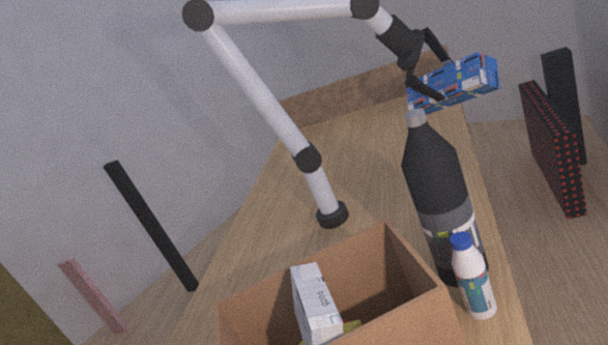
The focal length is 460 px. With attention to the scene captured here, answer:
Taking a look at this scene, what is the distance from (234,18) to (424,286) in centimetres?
60.5

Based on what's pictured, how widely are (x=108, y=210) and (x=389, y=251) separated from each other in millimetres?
2345

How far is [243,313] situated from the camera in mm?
727

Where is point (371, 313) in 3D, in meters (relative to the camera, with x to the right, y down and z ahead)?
(0.116, 0.241, 0.780)

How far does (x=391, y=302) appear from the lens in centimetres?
78.1

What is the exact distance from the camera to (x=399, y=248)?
0.700 metres

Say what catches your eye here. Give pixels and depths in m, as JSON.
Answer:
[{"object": "bottle", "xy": [472, 277], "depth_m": 0.655}, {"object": "box", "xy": [457, 83], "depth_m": 1.004}]

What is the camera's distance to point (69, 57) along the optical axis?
258.7cm

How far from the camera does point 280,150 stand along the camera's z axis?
1.707 m

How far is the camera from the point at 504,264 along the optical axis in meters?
0.770

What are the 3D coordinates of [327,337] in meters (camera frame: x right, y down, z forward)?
(0.030, 0.204, 0.568)

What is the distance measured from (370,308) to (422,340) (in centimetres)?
21.3

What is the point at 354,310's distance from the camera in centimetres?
77.0

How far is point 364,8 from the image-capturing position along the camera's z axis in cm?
91.1
